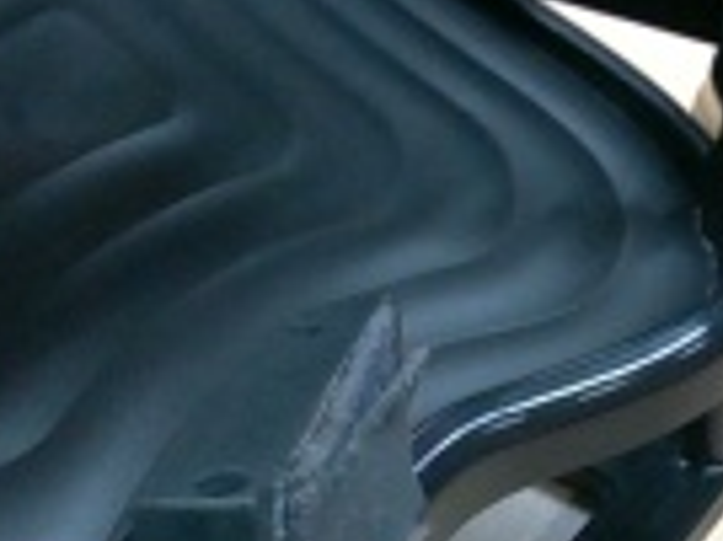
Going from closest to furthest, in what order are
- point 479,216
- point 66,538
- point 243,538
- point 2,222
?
point 243,538, point 66,538, point 2,222, point 479,216

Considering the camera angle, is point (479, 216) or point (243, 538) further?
point (479, 216)

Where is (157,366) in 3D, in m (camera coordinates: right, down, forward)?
(-0.039, 0.020, 0.250)

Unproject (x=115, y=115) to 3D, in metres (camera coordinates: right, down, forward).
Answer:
(-0.052, -0.033, 0.282)

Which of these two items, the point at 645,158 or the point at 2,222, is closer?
the point at 2,222

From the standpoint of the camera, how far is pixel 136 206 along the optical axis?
0.270 meters

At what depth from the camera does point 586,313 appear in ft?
0.917

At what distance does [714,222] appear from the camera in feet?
0.991

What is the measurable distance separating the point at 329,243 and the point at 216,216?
0.082 feet

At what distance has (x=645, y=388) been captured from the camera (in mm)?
252

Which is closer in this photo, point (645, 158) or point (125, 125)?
point (125, 125)

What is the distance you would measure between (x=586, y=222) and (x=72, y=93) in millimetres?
123

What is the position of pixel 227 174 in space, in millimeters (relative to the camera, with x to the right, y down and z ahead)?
(-28, -21, 282)

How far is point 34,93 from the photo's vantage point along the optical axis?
280 mm

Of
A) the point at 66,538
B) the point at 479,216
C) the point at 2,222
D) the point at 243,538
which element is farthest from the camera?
the point at 479,216

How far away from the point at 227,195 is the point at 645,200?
10.8 cm

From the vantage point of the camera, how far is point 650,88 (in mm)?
324

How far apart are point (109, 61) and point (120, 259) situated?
53 mm

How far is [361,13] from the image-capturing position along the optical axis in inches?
12.68

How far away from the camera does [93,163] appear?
273 mm

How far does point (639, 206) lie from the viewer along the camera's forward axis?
307 mm

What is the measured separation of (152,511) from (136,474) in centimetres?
16.0

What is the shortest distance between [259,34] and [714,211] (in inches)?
4.86
